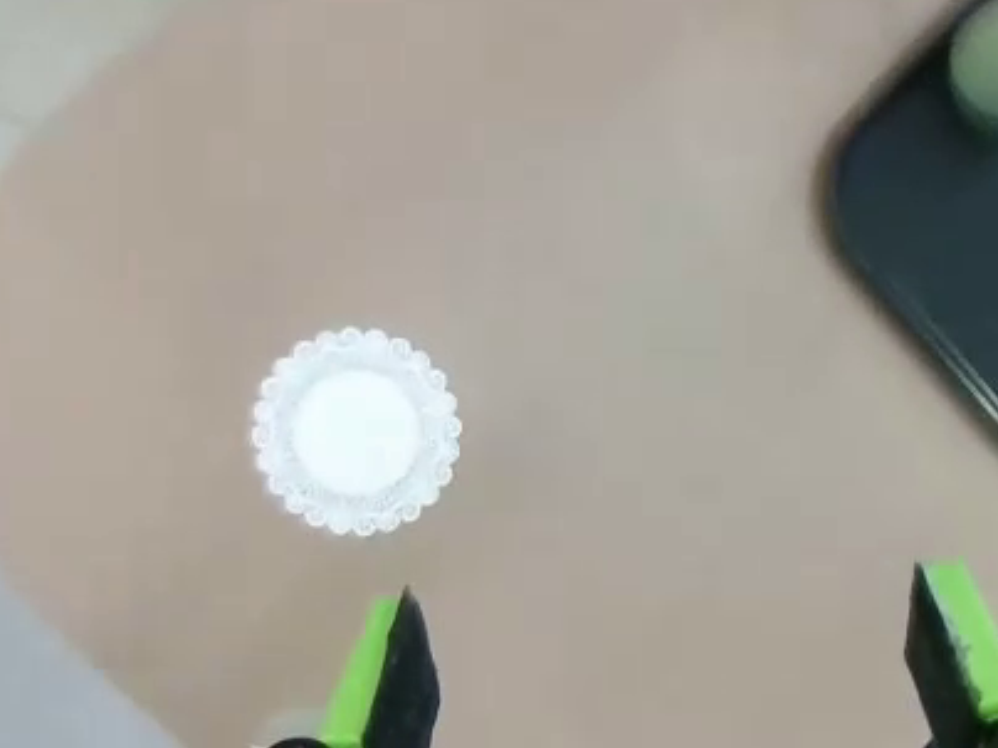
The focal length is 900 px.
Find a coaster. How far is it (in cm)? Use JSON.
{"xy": [354, 413], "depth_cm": 40.2}
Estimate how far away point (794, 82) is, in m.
0.479
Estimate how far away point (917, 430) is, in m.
0.487
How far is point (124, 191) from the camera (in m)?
0.376
